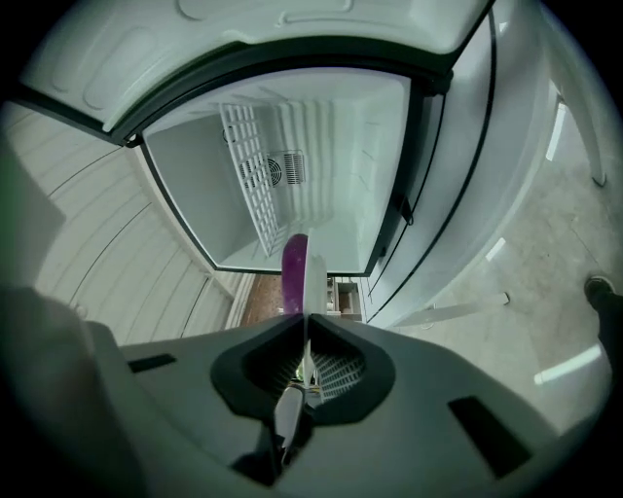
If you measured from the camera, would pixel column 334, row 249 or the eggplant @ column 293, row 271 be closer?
Pretty sure it's the eggplant @ column 293, row 271.
